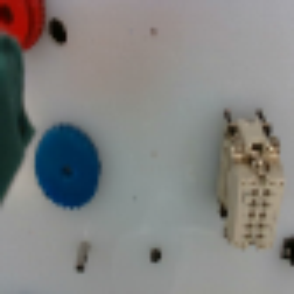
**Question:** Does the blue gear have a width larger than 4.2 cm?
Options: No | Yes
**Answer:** Yes

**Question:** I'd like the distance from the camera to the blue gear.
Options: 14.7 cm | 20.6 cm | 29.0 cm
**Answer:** 29.0 cm

